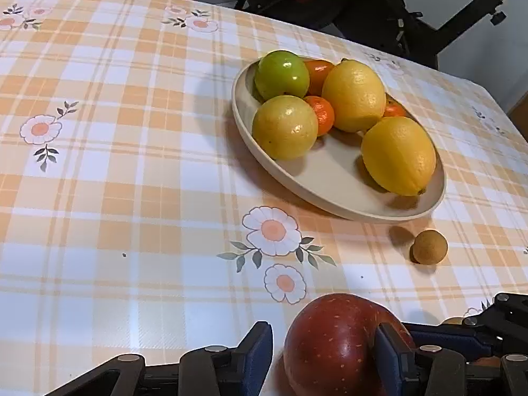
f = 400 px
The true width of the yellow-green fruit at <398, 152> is 6.0 cm.
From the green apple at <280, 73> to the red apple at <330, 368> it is 23.6 cm.
